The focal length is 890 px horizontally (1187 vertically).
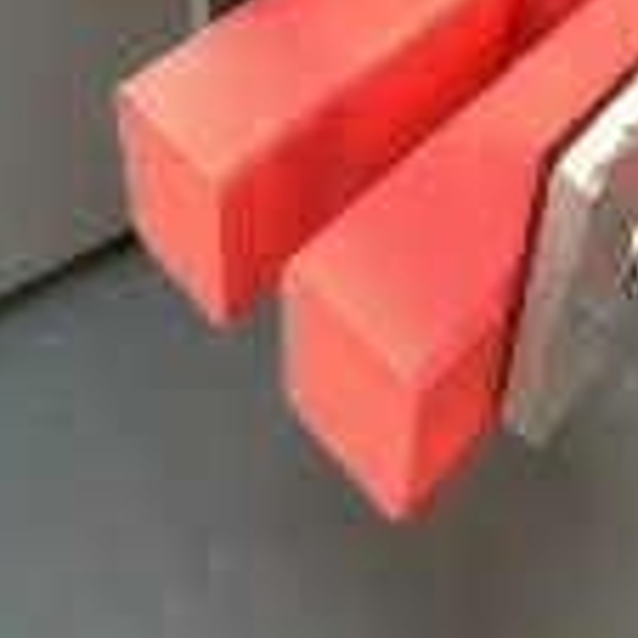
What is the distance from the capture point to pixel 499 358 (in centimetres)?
13.3

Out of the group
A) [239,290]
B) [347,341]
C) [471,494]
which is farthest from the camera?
[471,494]

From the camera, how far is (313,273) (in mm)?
127

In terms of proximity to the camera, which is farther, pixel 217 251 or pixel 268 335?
pixel 268 335

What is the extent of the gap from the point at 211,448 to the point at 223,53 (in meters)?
0.11

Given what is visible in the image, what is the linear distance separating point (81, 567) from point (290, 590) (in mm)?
54

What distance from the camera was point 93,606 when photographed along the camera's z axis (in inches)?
8.70

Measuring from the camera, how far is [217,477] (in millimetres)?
239

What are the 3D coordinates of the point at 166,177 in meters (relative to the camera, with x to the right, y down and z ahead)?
(-0.025, -0.017, 0.146)

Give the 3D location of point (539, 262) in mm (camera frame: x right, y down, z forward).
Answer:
(30, -6, 120)

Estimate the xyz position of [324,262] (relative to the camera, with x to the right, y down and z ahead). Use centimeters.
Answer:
(0.1, -0.6, 12.8)

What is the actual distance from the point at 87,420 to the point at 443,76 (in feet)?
0.43

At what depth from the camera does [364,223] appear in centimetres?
13.3

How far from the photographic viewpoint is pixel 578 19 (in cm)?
16.0

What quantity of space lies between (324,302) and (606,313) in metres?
0.04

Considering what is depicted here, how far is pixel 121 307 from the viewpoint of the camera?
26.9cm

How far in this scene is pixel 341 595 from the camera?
221 millimetres

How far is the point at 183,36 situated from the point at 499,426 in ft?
0.43

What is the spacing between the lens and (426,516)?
0.759ft

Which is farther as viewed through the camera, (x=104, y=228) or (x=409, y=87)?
(x=104, y=228)

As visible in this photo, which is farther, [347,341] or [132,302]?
[132,302]

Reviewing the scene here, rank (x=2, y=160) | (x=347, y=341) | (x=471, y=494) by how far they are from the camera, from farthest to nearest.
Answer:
(x=2, y=160)
(x=471, y=494)
(x=347, y=341)

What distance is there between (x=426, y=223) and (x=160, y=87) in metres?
0.05
